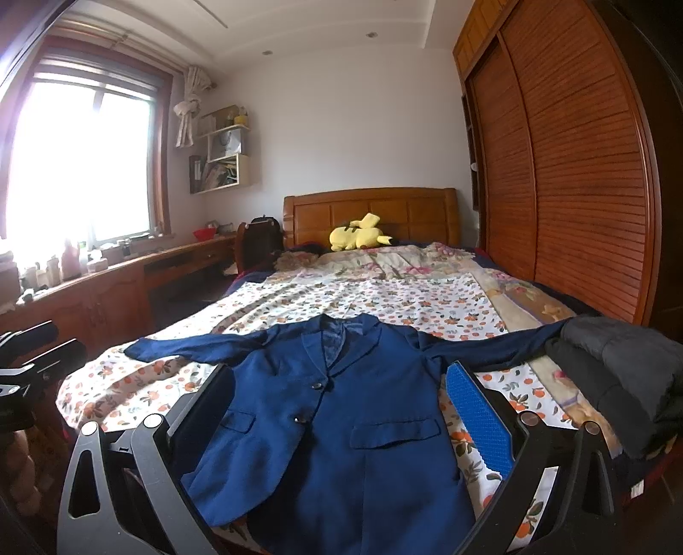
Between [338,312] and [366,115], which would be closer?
[338,312]

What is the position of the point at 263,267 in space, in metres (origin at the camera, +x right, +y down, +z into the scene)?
(-0.527, -0.153, 1.701)

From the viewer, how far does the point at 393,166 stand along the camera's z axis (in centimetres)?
202.0

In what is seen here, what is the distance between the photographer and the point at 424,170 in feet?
6.529

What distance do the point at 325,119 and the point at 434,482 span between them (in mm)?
2471

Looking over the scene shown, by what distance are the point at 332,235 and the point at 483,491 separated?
1897 millimetres

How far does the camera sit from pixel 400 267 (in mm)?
1569

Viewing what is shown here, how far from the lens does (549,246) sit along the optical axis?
85.0cm

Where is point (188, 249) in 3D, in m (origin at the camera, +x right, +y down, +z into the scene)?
(-1.068, -0.284, 1.589)

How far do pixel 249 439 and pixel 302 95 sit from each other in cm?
257.9

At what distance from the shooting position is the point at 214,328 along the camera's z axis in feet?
2.548

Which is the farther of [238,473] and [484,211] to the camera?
[484,211]

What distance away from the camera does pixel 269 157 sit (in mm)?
2130

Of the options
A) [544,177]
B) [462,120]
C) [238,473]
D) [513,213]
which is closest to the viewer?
[238,473]

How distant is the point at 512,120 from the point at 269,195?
2.028 m

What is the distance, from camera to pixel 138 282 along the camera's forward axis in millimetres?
1140

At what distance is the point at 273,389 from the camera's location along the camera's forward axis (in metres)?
0.475
